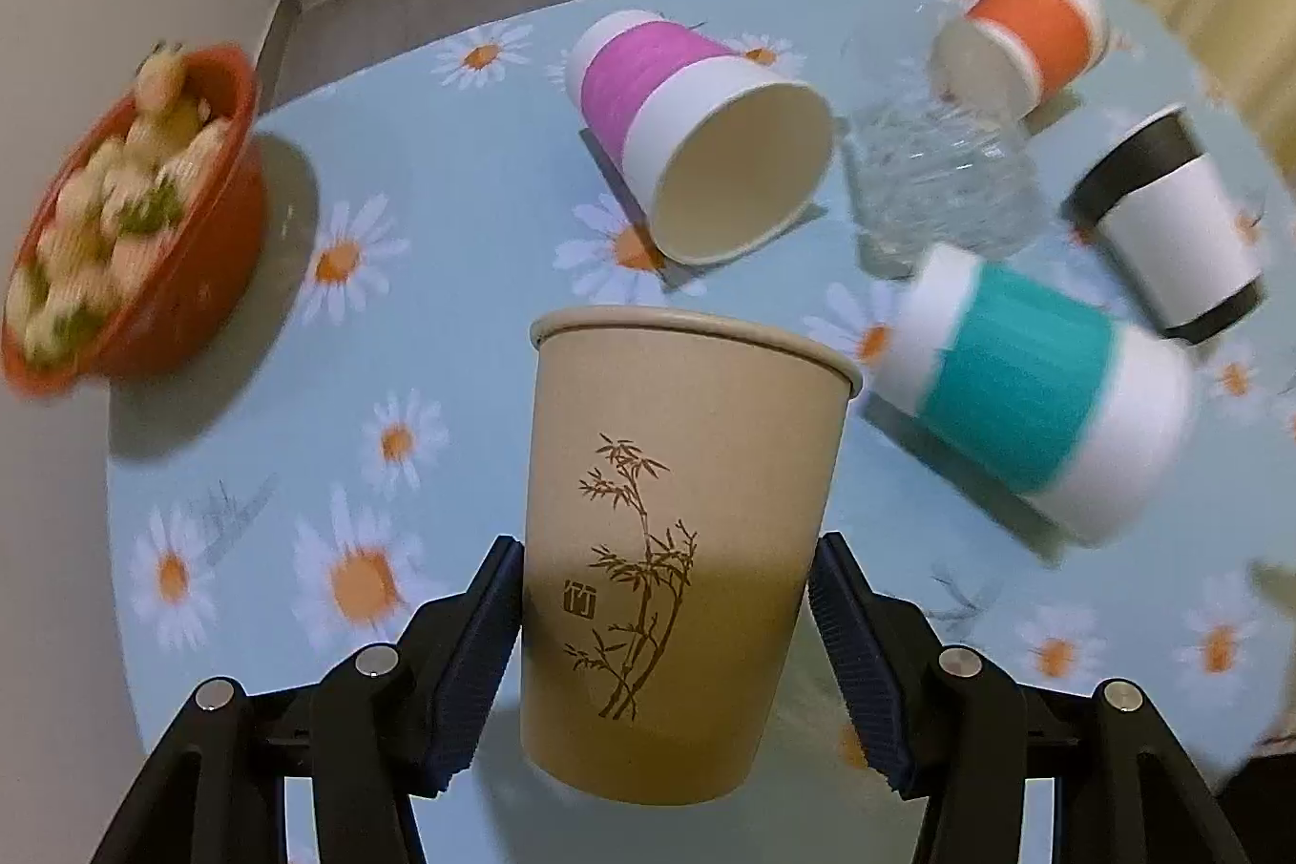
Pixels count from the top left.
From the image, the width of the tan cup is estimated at 53 mm.
